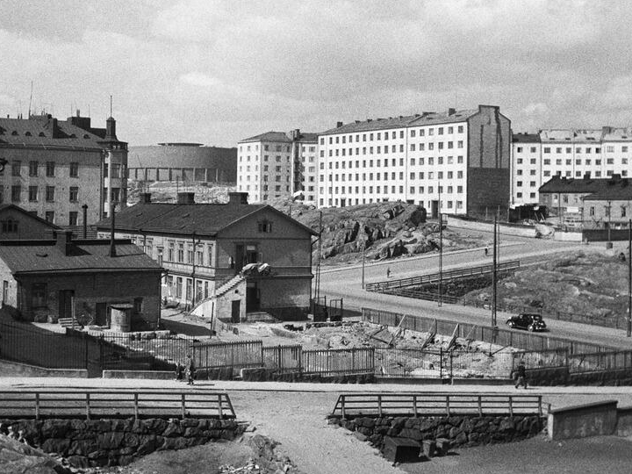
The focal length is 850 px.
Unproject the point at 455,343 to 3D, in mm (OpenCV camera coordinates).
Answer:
(7283, 5593, 45306)

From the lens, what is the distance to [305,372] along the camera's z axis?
108 feet

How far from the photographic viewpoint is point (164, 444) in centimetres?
2335

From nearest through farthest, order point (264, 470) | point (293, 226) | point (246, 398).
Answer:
point (264, 470) → point (246, 398) → point (293, 226)

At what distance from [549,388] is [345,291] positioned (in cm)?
3692

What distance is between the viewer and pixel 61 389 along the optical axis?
24.2 m

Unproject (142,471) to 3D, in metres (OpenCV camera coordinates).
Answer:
(-4.51, 6.09, 22.03)

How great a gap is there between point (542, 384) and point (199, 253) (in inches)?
1048

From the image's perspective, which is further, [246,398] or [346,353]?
[346,353]

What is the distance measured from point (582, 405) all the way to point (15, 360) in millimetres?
20526

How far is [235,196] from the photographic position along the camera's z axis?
196ft

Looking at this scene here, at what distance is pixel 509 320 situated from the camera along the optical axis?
187 feet

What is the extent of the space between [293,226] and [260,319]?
7.09 m

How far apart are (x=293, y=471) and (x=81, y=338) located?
17.4 meters

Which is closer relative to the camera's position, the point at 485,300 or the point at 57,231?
the point at 57,231

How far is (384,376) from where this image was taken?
34369 millimetres

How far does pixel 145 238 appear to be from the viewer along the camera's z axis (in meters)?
63.1

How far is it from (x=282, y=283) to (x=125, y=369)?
930 inches

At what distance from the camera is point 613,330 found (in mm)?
56807

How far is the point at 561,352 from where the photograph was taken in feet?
131

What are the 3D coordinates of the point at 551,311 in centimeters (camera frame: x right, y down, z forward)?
(1962, 616, 7230)

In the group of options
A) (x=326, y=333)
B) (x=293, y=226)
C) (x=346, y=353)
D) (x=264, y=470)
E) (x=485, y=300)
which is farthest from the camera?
(x=485, y=300)
